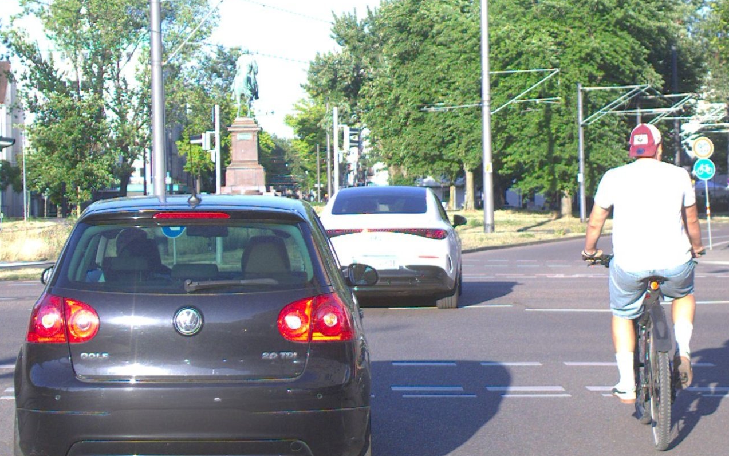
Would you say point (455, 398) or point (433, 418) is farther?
point (455, 398)

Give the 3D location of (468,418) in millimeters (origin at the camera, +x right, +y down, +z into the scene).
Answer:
(676, 1222, 12736)

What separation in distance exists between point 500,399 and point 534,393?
0.52 metres

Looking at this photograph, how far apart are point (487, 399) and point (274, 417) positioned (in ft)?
16.8

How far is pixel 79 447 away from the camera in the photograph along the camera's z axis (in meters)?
8.67

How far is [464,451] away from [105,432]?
3.16m

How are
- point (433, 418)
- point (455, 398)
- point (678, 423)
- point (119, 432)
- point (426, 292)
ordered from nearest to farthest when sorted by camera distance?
point (119, 432) → point (678, 423) → point (433, 418) → point (455, 398) → point (426, 292)

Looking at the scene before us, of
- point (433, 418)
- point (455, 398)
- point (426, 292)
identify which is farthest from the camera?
point (426, 292)

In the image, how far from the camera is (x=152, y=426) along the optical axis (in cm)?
882

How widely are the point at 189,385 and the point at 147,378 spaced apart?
0.20m

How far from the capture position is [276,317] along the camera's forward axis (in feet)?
28.7

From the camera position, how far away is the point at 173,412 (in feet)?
28.0

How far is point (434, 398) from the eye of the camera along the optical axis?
1382 cm

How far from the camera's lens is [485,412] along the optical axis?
513 inches

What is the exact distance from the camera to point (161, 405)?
8.70 meters

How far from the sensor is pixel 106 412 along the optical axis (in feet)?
28.5

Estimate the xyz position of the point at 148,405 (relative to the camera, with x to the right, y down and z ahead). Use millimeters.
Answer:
(-964, 784, 8718)

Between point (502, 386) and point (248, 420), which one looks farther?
point (502, 386)

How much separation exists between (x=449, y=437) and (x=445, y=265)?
1038 centimetres

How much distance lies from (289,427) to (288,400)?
12cm

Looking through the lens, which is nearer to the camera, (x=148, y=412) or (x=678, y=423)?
(x=148, y=412)

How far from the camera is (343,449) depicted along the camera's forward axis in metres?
8.79

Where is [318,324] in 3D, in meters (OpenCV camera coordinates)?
(-0.21, 0.44, 9.03)
